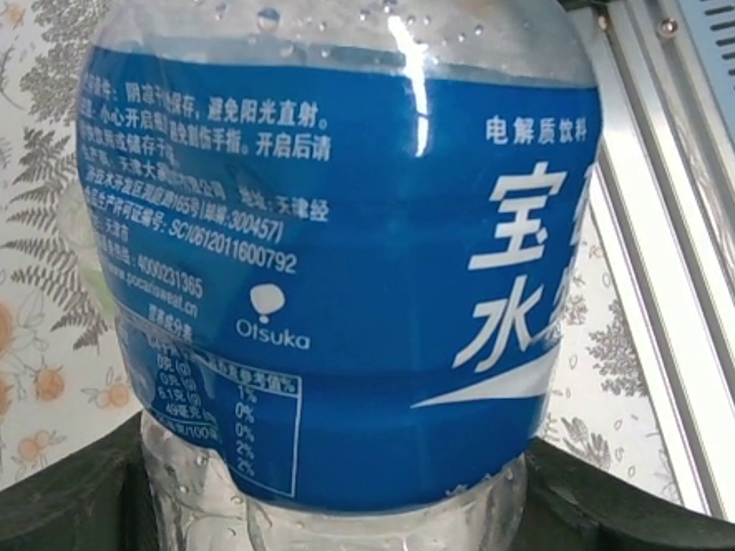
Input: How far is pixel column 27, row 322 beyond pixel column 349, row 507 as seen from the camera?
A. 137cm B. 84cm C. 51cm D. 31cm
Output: D.
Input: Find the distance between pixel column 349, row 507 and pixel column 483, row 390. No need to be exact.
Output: 2cm
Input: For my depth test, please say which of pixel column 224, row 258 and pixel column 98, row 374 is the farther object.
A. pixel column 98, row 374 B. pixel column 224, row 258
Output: A.
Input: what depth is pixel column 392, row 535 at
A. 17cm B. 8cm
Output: B.
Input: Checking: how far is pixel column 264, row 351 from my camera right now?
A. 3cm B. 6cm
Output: B.
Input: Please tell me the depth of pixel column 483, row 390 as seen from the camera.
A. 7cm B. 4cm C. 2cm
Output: A.
